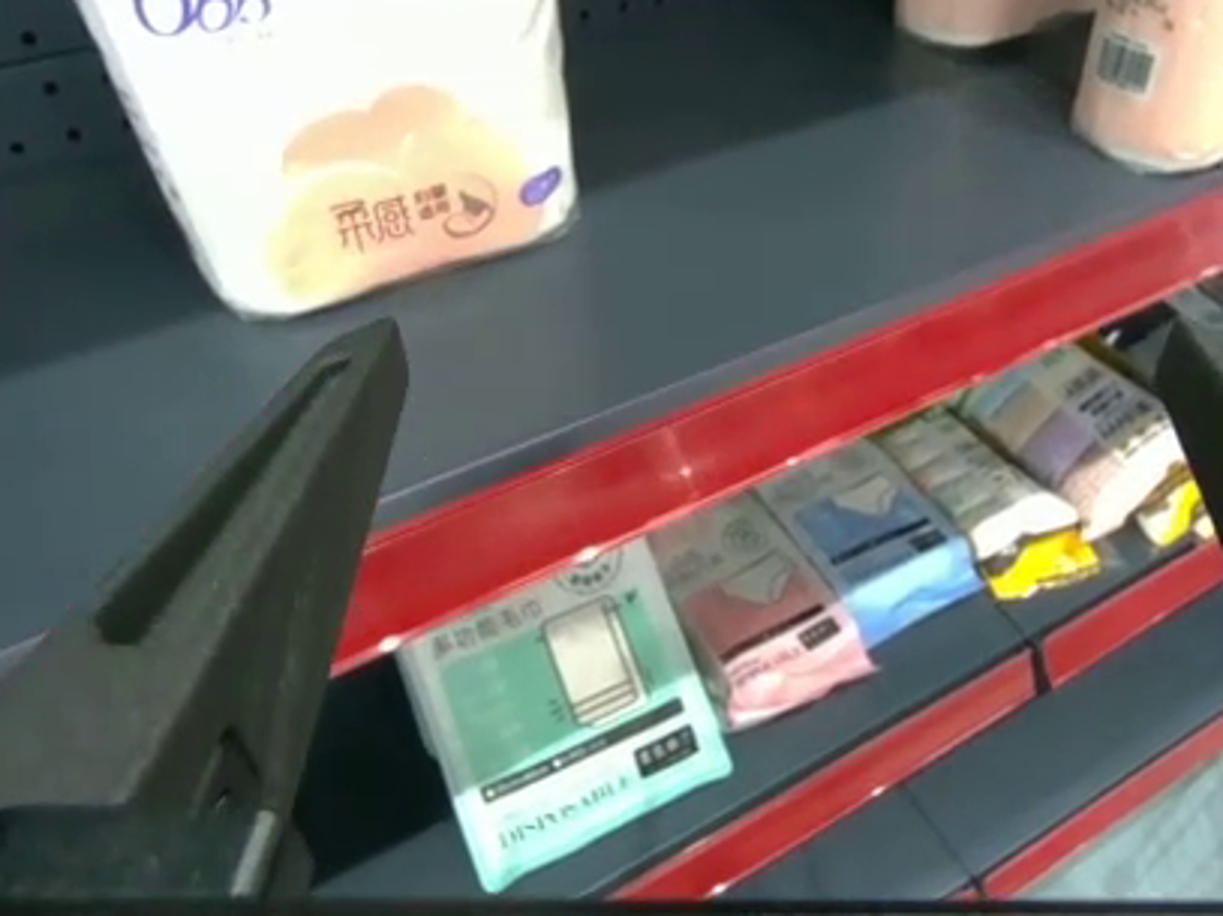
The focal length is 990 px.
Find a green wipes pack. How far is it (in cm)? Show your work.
Position in the image: (572, 731)
Edge pixels: (444, 765), (692, 665)
Apparent size = √((692 - 444)² + (765 - 665)²) = 267 px
Real size ≈ 17.4 cm
Distance from the camera = focal length · real size / apparent size = 990 · 17.4 / 267 = 64.5 cm
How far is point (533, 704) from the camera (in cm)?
65.4
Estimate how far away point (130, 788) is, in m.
0.068
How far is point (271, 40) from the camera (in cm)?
34.0
